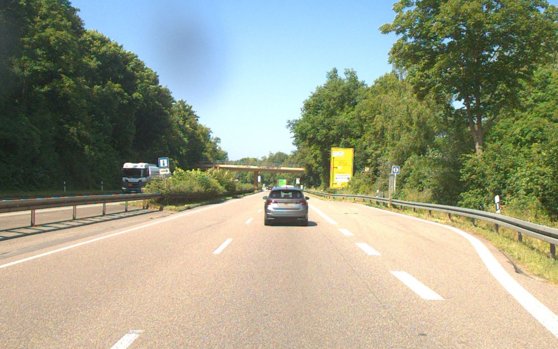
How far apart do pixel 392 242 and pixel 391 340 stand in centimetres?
1147

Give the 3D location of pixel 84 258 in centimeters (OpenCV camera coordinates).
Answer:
(-404, 166, 1367)

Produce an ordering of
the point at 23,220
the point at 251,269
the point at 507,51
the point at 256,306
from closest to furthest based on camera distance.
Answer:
1. the point at 256,306
2. the point at 251,269
3. the point at 23,220
4. the point at 507,51

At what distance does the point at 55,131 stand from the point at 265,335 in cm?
6419

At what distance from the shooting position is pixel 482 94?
28729 mm

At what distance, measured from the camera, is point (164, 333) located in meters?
6.84

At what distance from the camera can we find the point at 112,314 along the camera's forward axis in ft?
25.8

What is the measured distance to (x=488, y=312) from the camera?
8072mm

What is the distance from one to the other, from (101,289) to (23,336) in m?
3.16

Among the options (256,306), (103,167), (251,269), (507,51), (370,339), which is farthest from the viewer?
(103,167)

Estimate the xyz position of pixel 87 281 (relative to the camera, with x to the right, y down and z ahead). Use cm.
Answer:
(-302, 162, 1039)

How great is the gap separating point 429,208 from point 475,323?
2635cm

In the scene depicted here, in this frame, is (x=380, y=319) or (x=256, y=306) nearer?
(x=380, y=319)

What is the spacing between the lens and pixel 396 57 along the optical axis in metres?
29.7

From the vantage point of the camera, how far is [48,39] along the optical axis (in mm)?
66736

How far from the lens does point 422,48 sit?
29785mm

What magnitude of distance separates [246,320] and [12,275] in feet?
17.7

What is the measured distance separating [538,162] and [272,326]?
50.5 feet

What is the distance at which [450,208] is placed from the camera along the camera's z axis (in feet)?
95.8

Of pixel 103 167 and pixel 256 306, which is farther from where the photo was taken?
pixel 103 167

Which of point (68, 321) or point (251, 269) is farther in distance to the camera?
point (251, 269)

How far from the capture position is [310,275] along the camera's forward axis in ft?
36.7

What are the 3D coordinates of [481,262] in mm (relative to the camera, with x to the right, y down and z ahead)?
(4196, 1744, 13316)
